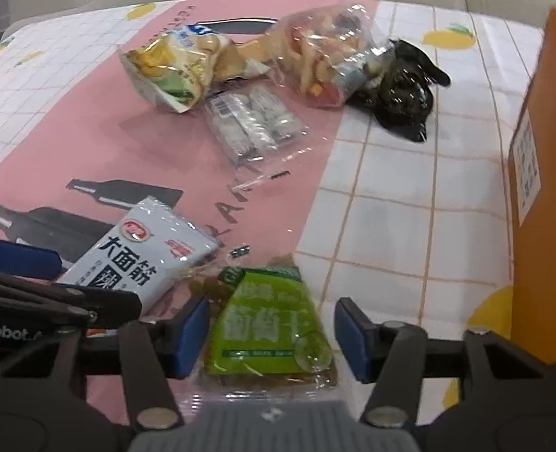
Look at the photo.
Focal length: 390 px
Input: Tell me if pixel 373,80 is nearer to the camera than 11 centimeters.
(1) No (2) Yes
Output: (1) No
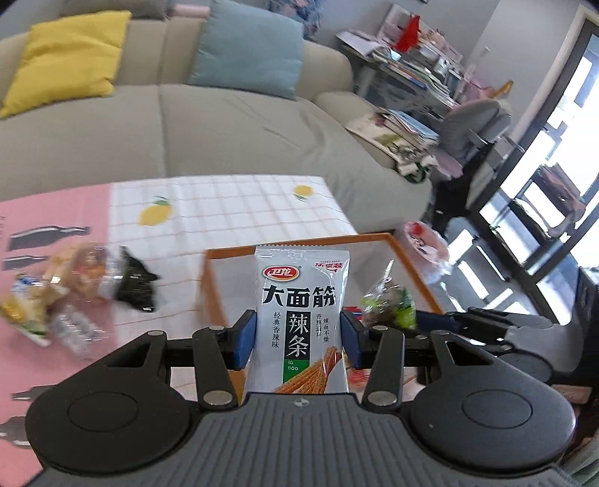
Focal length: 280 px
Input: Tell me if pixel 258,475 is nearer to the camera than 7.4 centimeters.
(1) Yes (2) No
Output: (1) Yes
